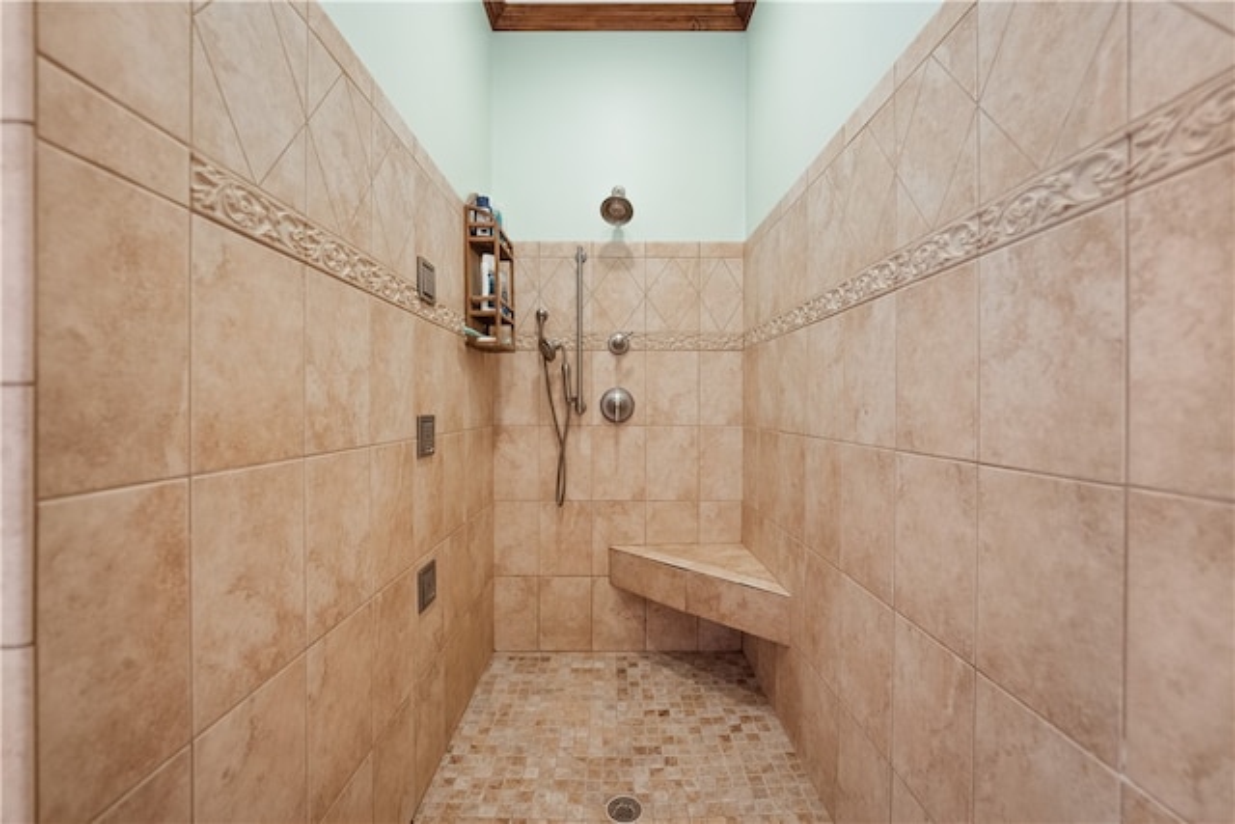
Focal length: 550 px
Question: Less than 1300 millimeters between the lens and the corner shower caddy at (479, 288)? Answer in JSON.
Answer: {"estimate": false}

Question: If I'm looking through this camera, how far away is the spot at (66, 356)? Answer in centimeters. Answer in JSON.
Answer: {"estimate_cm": 81.1}

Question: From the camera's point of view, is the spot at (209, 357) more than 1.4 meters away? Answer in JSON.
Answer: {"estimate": false}

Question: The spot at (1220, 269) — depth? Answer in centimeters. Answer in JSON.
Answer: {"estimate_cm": 82.9}

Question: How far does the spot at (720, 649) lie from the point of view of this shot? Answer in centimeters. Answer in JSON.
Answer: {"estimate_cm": 272.1}

